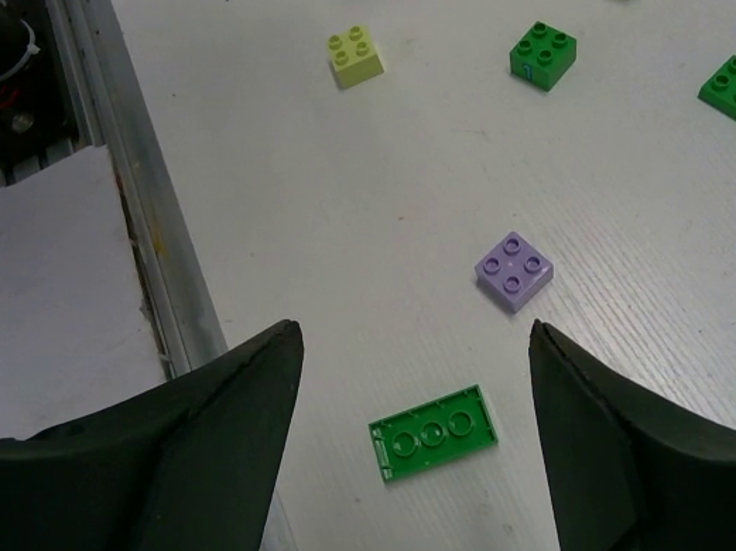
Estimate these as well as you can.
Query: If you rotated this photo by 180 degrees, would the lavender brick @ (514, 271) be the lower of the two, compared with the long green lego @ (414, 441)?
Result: yes
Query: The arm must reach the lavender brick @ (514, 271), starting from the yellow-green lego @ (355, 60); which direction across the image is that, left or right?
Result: right
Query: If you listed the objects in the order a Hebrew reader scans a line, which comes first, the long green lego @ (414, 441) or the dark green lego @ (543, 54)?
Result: the dark green lego
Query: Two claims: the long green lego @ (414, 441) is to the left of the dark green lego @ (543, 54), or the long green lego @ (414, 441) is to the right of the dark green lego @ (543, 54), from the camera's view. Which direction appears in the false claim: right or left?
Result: right
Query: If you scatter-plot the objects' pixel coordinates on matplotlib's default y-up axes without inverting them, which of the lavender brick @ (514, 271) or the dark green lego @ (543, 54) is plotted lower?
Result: the dark green lego
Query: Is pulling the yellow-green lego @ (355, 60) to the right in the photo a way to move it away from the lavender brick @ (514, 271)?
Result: no
